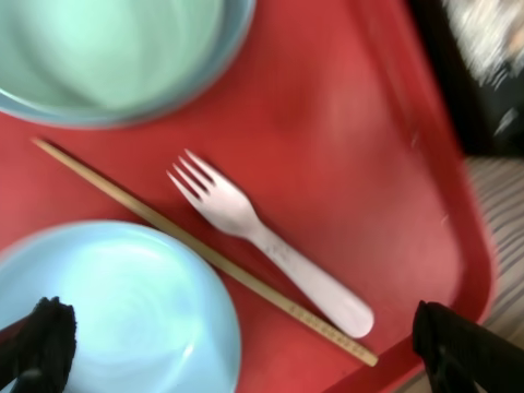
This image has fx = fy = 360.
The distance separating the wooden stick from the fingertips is 0.109 m.
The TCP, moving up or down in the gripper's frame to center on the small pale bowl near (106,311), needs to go 0.067 m down.
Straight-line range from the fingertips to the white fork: 0.114 m.
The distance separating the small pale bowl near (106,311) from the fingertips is 0.125 m.
